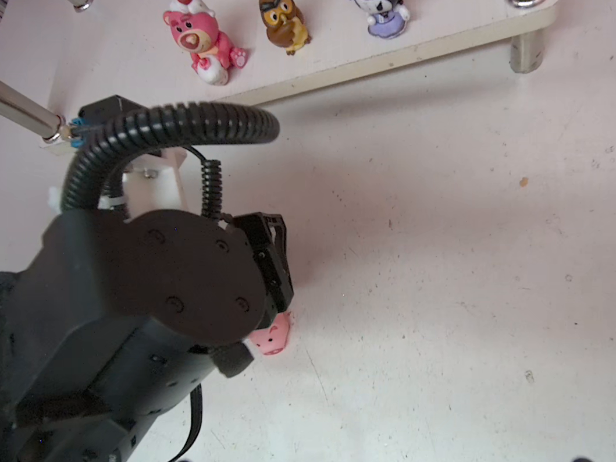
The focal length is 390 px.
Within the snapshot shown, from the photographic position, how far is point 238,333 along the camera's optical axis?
0.514 ft

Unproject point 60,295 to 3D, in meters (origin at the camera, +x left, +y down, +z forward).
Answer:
(0.076, 0.020, 0.139)

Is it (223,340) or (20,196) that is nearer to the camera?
(223,340)

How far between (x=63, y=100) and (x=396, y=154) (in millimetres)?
364

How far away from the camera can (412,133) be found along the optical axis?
348 mm

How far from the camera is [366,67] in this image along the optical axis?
31.9 cm

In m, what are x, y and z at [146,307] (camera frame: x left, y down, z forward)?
(0.051, 0.024, 0.139)

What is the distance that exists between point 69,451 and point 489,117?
0.34m

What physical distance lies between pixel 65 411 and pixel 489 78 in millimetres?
354

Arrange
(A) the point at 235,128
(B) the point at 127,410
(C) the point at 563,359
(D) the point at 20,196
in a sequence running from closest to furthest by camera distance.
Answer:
1. (A) the point at 235,128
2. (B) the point at 127,410
3. (C) the point at 563,359
4. (D) the point at 20,196

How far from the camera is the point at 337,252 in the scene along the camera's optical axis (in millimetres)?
345

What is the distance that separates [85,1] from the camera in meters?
0.52

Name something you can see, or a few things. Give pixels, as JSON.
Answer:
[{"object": "pink pig", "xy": [271, 338]}]

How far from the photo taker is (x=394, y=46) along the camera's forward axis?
303mm

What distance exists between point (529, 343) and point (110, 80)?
18.11 inches

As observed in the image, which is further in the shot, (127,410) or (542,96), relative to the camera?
(542,96)

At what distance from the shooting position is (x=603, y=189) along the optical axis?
0.847 feet

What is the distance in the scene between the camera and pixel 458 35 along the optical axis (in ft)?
0.93
